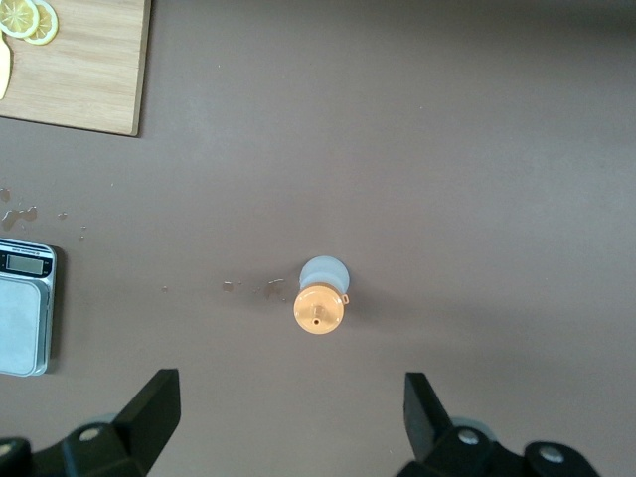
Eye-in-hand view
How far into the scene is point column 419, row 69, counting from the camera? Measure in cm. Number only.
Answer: 52.1
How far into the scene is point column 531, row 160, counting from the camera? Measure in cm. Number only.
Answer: 52.7
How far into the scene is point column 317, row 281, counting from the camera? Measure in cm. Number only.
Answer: 44.1
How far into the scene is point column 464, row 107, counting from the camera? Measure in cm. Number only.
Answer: 52.4
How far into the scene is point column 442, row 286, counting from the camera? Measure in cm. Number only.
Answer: 55.3
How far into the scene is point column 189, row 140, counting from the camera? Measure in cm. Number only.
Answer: 55.0
